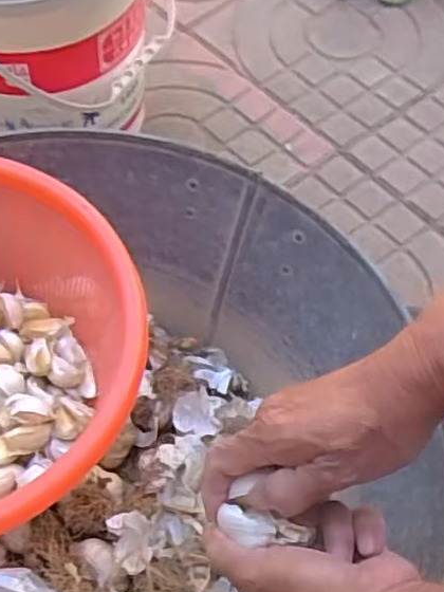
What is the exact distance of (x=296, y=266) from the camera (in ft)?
2.022

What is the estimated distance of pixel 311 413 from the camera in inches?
14.55

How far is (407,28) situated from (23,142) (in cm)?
64.4

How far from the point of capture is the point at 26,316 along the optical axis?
24.92 inches

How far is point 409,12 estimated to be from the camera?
3.585 feet

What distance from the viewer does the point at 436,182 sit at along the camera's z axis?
895 mm

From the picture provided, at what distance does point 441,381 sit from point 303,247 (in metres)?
0.259

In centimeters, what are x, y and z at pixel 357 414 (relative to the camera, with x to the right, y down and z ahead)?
(7.1, 6.4, 36.3)

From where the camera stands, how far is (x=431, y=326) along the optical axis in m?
0.377

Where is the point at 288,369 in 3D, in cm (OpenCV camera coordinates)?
(6.0, 7.2, 65.0)

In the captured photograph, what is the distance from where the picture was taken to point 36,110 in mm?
789

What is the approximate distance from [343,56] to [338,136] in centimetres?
14.2

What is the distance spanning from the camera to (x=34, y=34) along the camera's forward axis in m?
0.716

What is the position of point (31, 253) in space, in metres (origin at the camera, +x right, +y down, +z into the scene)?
(-0.184, -0.037, 0.666)

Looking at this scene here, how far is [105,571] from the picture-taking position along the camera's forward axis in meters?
0.539

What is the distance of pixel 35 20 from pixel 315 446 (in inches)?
20.69

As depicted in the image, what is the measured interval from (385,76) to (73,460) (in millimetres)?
740
